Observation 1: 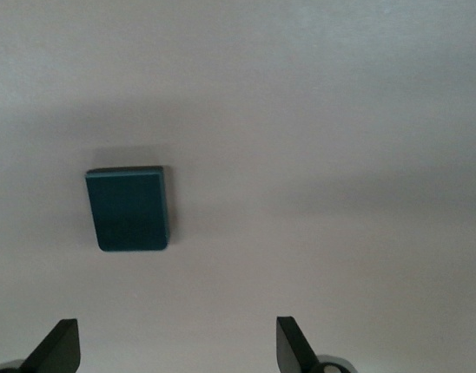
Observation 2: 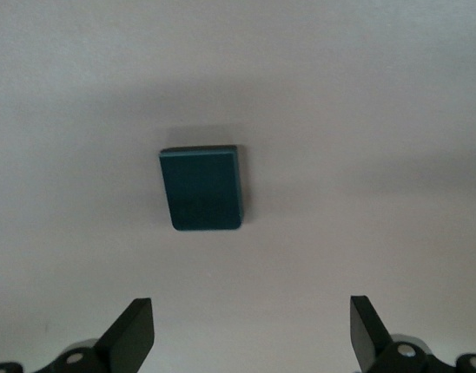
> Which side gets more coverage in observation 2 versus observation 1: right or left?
left
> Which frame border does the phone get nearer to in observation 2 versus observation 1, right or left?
right
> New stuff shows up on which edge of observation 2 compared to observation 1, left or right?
left
